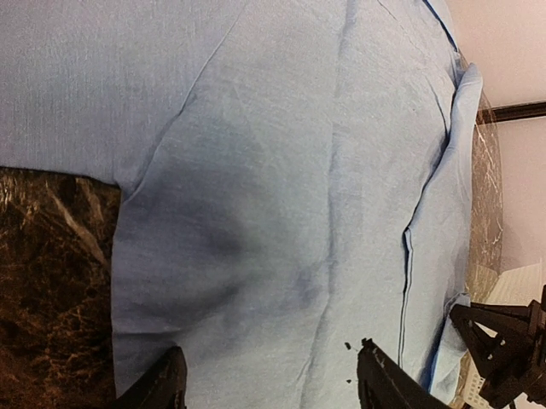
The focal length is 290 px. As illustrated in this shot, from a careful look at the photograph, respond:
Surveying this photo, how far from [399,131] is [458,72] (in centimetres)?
24.5

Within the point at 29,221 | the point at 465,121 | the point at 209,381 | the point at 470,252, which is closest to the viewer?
the point at 29,221

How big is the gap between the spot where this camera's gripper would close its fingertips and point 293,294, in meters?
0.035

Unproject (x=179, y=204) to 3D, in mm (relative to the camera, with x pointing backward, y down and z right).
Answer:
(-96, 0, -29)

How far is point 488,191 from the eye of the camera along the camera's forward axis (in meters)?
0.412

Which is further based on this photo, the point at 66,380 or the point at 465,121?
the point at 465,121

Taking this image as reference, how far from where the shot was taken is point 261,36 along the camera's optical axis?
0.382ft

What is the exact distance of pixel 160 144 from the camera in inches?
3.61

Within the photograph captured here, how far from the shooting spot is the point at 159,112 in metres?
0.091

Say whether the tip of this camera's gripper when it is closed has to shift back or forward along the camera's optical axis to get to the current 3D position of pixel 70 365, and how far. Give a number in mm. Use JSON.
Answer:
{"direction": "back", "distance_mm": 22}

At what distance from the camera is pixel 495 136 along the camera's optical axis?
1.706ft

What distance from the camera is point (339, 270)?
13.9 cm

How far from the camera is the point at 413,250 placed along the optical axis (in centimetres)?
19.0

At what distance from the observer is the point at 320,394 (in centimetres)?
13.5

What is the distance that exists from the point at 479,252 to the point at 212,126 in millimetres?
447

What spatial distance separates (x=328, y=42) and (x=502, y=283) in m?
0.602

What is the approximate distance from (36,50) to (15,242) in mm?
60

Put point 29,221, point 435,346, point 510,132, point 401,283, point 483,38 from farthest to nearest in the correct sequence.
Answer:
point 510,132
point 483,38
point 435,346
point 401,283
point 29,221

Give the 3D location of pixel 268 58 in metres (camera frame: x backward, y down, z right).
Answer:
(-0.118, -0.065, 0.001)

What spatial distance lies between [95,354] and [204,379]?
0.042 metres

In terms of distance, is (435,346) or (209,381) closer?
(209,381)

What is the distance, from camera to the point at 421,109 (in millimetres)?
203

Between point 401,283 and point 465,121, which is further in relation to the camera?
point 465,121

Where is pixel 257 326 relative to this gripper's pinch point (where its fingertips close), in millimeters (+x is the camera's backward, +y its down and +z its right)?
(-19, -5, -6)

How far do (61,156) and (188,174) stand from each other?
0.142 feet

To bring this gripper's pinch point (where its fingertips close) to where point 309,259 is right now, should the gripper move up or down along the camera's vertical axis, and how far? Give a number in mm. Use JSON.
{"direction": "up", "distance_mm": 30}

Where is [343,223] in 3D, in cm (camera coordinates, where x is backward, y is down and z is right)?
(-14.0, 0.9, 3.8)
